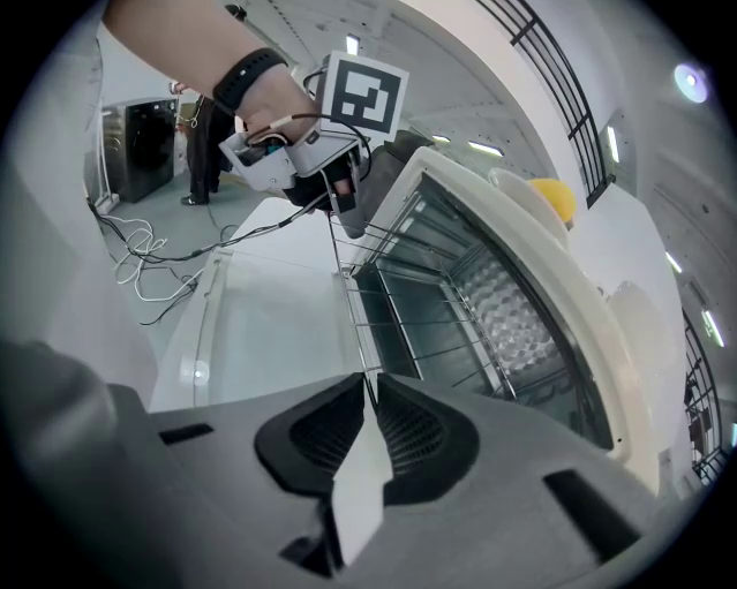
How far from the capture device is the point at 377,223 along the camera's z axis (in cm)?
24.9

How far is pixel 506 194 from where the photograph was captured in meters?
0.121

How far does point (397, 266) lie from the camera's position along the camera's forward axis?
325 millimetres

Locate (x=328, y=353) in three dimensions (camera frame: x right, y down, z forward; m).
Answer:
(-0.056, 0.081, 0.229)

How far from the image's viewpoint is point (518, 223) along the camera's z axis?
0.094 meters

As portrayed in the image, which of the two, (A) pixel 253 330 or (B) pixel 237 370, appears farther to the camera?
(A) pixel 253 330

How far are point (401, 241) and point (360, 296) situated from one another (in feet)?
0.392

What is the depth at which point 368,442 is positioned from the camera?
0.193 m

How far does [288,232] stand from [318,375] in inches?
11.62

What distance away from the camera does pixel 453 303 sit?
1.219ft

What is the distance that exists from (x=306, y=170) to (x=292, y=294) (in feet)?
0.604

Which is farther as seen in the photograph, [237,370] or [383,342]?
[383,342]

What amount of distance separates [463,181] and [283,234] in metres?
0.335

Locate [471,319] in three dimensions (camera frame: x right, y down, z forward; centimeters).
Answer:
(22.3, 5.7, 34.3)

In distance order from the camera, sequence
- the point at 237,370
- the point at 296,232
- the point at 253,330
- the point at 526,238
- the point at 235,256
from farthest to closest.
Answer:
the point at 296,232
the point at 235,256
the point at 253,330
the point at 237,370
the point at 526,238

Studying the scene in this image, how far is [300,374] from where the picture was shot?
0.652ft

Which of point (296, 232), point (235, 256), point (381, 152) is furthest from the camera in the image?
point (381, 152)

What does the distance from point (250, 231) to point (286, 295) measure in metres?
0.179

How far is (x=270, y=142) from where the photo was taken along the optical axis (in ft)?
0.352

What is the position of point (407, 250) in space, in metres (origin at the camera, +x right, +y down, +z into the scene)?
(0.071, -0.079, 0.301)

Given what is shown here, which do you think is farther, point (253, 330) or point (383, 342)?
point (383, 342)

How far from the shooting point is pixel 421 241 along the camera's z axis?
11.39 inches

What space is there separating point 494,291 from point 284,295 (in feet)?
1.298
